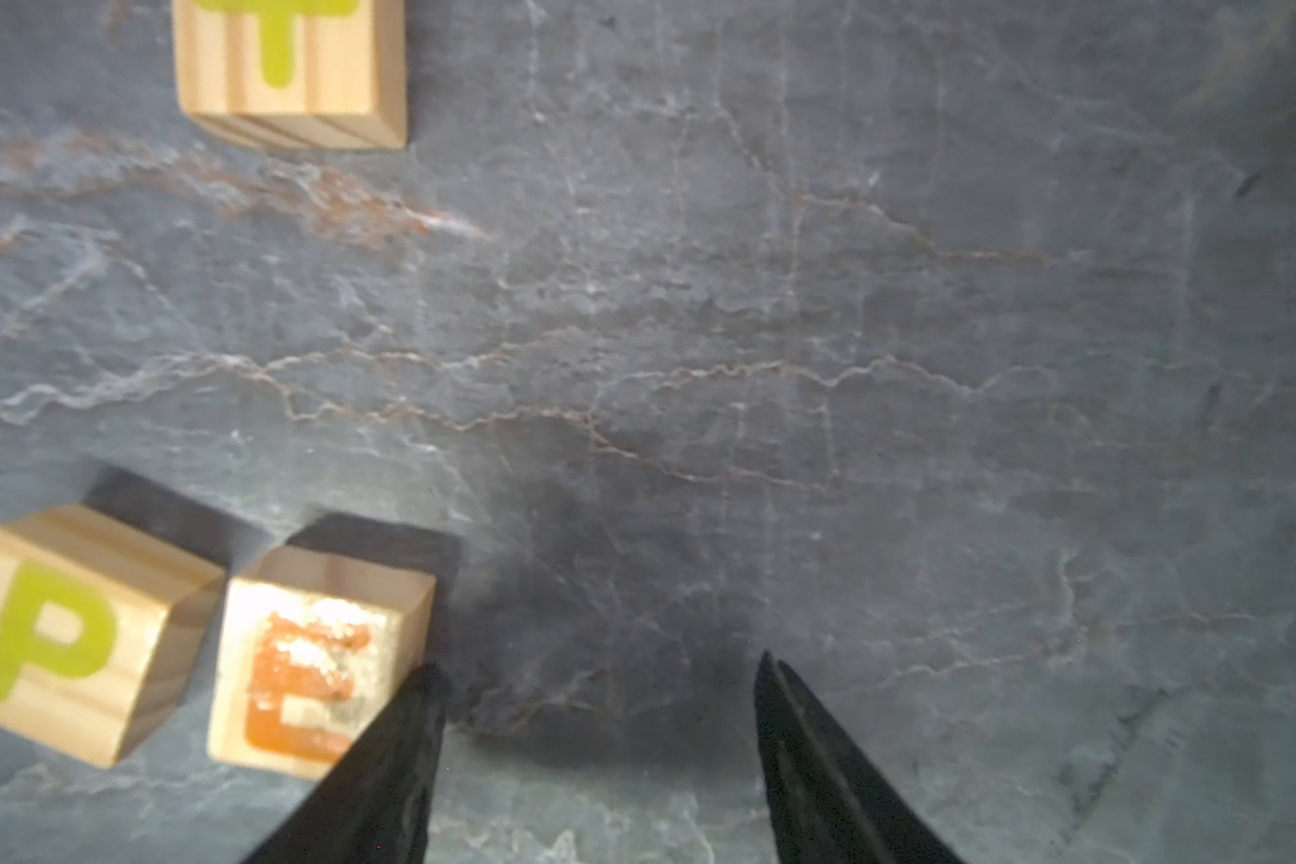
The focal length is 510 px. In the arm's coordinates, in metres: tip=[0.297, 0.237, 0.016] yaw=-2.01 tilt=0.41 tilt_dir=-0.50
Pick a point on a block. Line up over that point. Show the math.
Block: at (88, 608)
Where the gripper would land: (598, 686)
Error right in the image: about -0.082 m
Error up in the image: about 0.021 m
Image right, in the arm's axes = (cos(yaw), sin(yaw)) = (cos(-2.01), sin(-2.01)) = (-0.425, -0.905)
Image up, in the arm's axes = (-sin(yaw), cos(yaw)) = (0.905, -0.425)
Move = error right * image right + error up * image up = -0.082 * (-0.425, -0.905) + 0.021 * (0.905, -0.425) = (0.054, 0.065) m
Target = tip + move = (0.297, 0.237) + (0.054, 0.065) = (0.351, 0.302) m
Length of the move = sqrt(0.054^2 + 0.065^2) = 0.085 m
Lined up before the move (within 0.02 m)? 0.085 >= 0.02, so no
